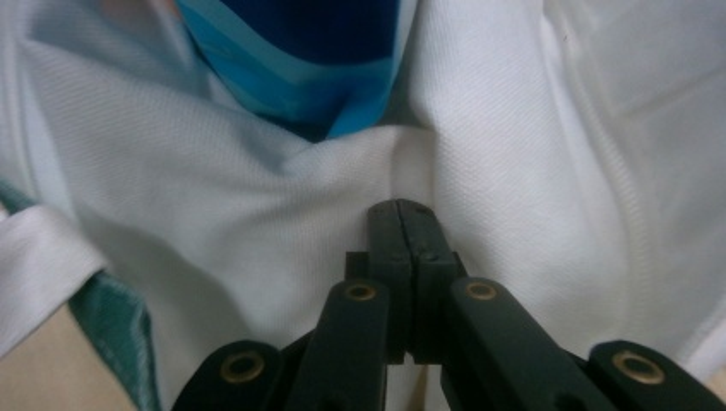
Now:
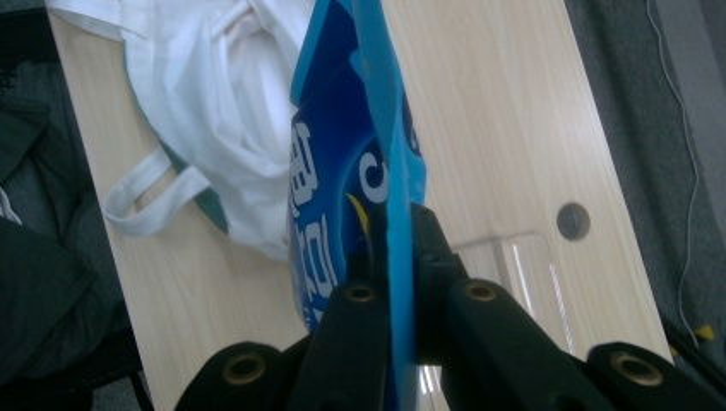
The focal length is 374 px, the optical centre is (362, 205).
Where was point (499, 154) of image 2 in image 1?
out of view
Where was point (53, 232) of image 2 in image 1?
out of view
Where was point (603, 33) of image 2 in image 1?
out of view
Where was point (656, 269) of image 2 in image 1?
out of view
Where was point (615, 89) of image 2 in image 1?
out of view
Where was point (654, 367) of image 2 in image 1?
on the gripper
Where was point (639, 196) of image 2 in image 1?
out of view
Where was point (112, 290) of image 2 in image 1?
out of view
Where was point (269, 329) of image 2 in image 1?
out of view
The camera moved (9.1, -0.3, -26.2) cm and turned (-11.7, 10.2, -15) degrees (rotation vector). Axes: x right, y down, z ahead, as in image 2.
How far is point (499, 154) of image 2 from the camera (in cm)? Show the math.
Match in image 1: out of view, so can't triangulate
Depth ≈ 45.6 cm
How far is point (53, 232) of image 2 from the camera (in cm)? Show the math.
Match in image 1: out of view, so can't triangulate
Depth ≈ 40.3 cm
